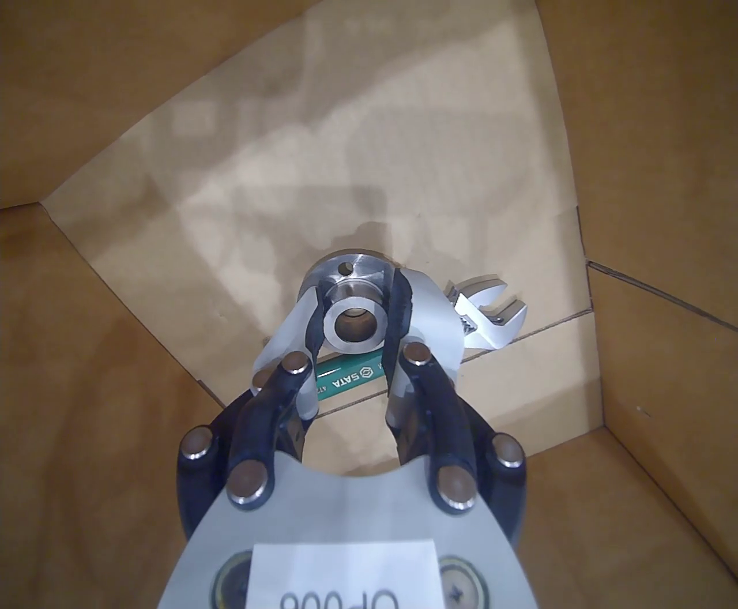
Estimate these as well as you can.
For this image, determine the depth of the adjustable wrench at [489, 320]. Reply in plain English.
0.140 m or so.

How far does the box floor at [346, 173] lie from the point of view of this shot? Reply in plain English.
0.114 m or so.

how far the box floor at [346, 173] from the spot at pixel [454, 34]
Reply in plain English.
Close to 0.064 m.

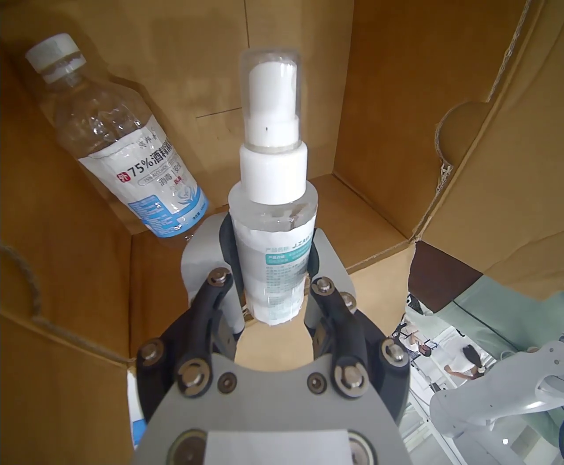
For this image, determine the depth of the spot at pixel [378, 370]. Reply in plain English.
0.065 m or so.

How far does the spray bottle at [272, 198] lie from the point of view of this shot? Reply in plain English.
0.092 m or so.

how far the spot at pixel [368, 93] from the spray bottle at [272, 198]
Reply in plain English.
Close to 0.203 m.

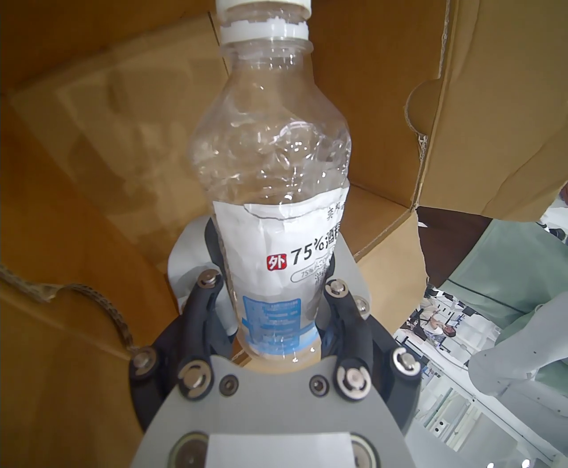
For this image, determine the depth of the bottle at [270, 177]. Reply in plain English.
0.066 m or so.

How far does the spot at pixel [279, 334] lie from the point of view of this shot? Reply in plain English.
0.108 m or so.

how far the bottle at [270, 177] from the spot at pixel [118, 393]
Reply in plain English.
Close to 0.139 m.

